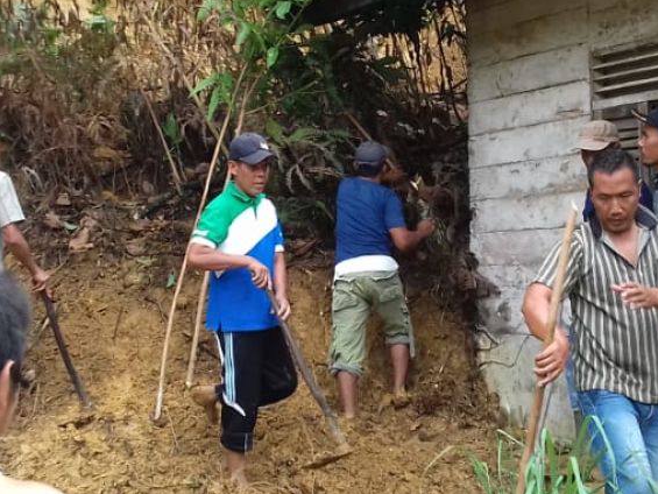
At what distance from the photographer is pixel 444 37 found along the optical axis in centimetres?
736

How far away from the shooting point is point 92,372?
659 centimetres

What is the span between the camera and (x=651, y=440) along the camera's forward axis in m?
3.73

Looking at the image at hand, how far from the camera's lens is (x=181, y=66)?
7727 mm

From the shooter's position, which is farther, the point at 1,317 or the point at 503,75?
the point at 503,75

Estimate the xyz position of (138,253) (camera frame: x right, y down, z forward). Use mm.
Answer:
(-1418, 46, 7311)

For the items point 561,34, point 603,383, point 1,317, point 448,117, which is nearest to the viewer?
point 1,317

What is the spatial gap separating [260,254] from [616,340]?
2.04 meters

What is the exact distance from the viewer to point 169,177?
784 cm

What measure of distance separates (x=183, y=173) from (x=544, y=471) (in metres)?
4.82

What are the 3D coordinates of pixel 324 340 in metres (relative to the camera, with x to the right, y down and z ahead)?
(-0.03, 0.65, 6.85)

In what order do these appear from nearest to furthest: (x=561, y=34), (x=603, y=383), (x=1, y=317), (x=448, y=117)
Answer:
(x=1, y=317) < (x=603, y=383) < (x=561, y=34) < (x=448, y=117)

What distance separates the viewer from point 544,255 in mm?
5931

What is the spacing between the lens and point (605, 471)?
3.54 meters

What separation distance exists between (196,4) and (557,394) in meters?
4.23

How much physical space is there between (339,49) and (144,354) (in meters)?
2.61

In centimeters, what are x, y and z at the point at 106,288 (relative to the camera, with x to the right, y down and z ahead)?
(-160, 30, 710)

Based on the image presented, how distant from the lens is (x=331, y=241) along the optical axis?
7342 millimetres

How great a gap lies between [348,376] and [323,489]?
87 centimetres

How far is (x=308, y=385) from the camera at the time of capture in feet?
18.8

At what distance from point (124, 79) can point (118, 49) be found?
0.33 meters

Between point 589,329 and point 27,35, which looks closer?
point 589,329

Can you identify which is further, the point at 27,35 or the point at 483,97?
the point at 27,35
